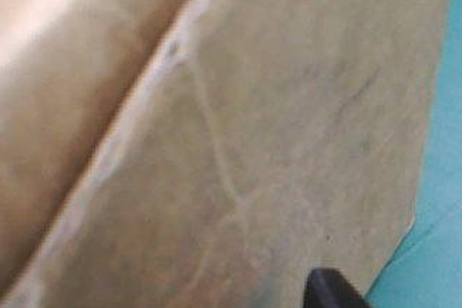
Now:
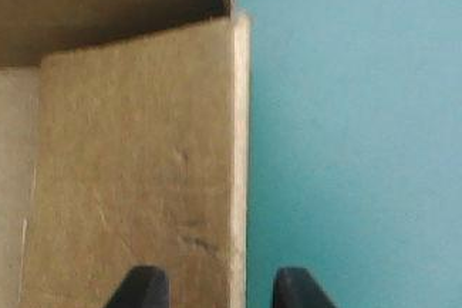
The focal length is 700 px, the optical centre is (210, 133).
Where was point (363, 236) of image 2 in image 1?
out of view
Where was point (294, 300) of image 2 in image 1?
on the gripper
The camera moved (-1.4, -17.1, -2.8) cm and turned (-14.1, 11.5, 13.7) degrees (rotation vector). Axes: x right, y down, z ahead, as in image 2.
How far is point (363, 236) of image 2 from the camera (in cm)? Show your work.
Match in image 1: out of view, so can't triangulate
Depth by eye: about 27.6 cm
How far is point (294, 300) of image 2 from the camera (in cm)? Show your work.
Match in image 1: it moves with the camera, so can't triangulate
Depth by eye: about 10.4 cm
